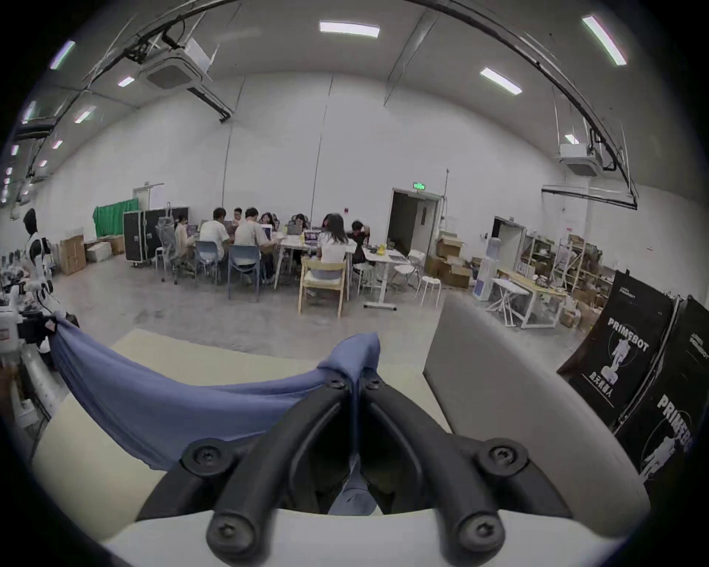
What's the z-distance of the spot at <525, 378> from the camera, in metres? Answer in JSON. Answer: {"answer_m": 0.43}
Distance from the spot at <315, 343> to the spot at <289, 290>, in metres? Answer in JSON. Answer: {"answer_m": 1.48}
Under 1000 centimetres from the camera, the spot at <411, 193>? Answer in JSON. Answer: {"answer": true}
